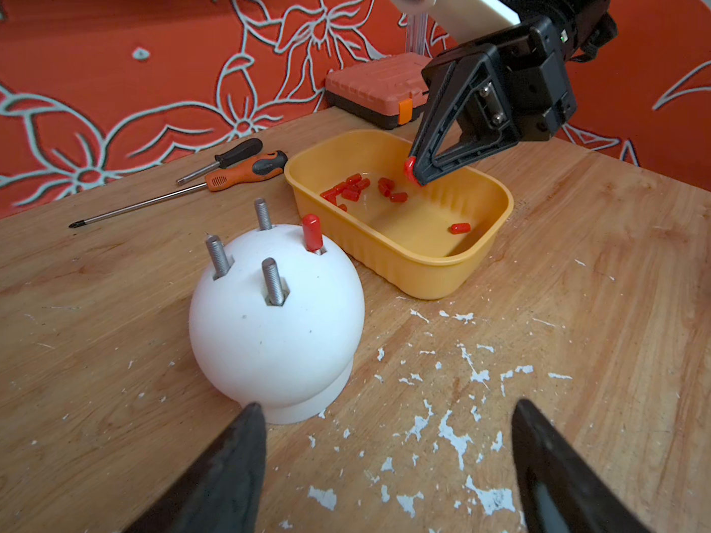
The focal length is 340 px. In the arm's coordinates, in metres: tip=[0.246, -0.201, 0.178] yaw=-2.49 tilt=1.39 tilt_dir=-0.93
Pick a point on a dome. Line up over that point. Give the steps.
Dome: pixel (275, 331)
Spot straight below the gripper: below the image
Error right in the image ≈ -0.061 m
Error up in the image ≈ 0.073 m
Image right, in the arm's axes = (cos(yaw), sin(yaw)) = (cos(-2.49), sin(-2.49)) = (-0.795, -0.606)
Image up, in the arm's axes = (-sin(yaw), cos(yaw)) = (0.606, -0.795)
Move = error right · image right + error up · image up = -0.061 · (-0.795, -0.606) + 0.073 · (0.606, -0.795) = (0.093, -0.021) m
Goal = tip + move = (0.246, -0.201) + (0.093, -0.021) = (0.339, -0.222) m
Distance to move = √(0.093² + (-0.021)²) = 0.095 m
Lined up already (within 0.02 m)? 0.095 ≥ 0.02, so no
